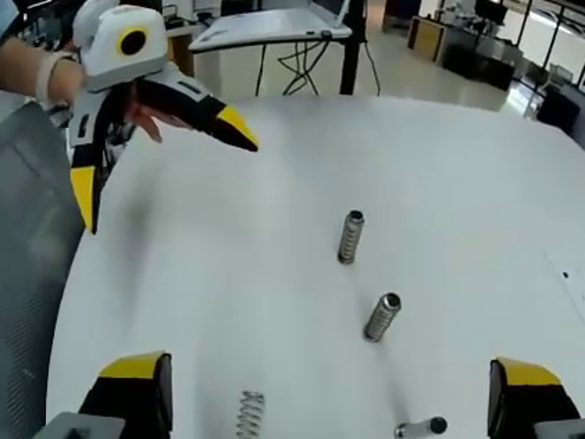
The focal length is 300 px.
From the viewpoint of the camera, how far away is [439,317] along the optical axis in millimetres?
224

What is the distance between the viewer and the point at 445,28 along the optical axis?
3.33 m

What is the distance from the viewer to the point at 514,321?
21.3cm

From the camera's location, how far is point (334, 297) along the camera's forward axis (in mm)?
241

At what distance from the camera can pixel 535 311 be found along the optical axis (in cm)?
21.7

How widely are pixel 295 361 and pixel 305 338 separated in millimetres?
21

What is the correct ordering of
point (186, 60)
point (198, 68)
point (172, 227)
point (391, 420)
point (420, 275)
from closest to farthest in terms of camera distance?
point (391, 420)
point (420, 275)
point (172, 227)
point (186, 60)
point (198, 68)

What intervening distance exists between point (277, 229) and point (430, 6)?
6181mm

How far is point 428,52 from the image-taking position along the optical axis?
12.418 feet

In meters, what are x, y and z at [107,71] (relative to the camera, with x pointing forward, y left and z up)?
(0.184, 0.154, 0.121)

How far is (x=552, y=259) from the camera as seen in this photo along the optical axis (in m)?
0.27

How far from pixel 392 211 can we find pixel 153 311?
26.6 centimetres

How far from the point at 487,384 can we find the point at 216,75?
9.348 ft

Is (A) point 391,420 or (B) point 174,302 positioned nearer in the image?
(A) point 391,420

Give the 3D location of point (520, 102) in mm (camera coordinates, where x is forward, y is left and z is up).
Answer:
(3172, -3329, 1844)

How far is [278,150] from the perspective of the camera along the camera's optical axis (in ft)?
1.32

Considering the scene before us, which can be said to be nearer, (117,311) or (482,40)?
(117,311)

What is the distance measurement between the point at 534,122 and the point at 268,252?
867mm

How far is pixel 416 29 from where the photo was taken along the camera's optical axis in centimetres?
381.8

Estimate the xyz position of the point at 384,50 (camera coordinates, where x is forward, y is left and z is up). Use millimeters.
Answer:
(3958, -1371, 2706)

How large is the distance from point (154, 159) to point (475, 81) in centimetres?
474.8

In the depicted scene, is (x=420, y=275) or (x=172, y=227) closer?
(x=420, y=275)

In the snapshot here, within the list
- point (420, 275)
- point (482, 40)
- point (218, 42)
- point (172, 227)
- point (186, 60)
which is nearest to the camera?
point (420, 275)
